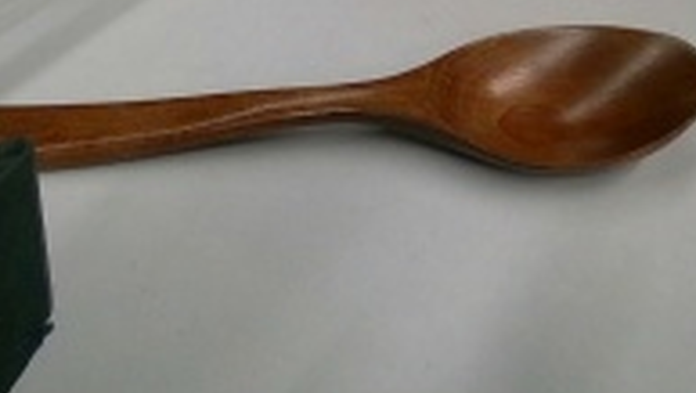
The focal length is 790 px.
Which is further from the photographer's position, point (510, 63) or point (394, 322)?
point (510, 63)

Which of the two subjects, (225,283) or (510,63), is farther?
(510,63)

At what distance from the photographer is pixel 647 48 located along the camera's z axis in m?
0.182

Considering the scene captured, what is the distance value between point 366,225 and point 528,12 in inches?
3.30

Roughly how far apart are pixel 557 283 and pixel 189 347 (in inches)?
2.96

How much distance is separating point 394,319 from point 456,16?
9.0 cm

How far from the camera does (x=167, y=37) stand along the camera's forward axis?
0.634 feet

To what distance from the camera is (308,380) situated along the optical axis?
0.149 meters

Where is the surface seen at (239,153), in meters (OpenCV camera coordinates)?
(-0.024, -0.010, 0.176)

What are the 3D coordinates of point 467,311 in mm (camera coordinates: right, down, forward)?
(24, 23, 159)

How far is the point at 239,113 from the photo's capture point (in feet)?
0.557

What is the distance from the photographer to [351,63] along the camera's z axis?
194mm

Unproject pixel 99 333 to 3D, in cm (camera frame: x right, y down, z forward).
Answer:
(-4.6, 2.5, 15.0)

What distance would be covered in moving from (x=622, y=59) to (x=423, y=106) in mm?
50

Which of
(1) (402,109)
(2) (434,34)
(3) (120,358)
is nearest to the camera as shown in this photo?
(3) (120,358)

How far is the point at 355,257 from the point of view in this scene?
164mm

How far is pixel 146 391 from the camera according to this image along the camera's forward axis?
0.145 metres

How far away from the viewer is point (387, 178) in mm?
176

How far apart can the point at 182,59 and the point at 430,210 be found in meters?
0.071

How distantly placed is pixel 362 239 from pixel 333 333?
0.022 m

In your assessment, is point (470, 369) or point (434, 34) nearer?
point (470, 369)

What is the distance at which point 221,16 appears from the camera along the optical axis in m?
0.199

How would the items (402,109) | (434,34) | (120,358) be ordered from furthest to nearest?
(434,34), (402,109), (120,358)
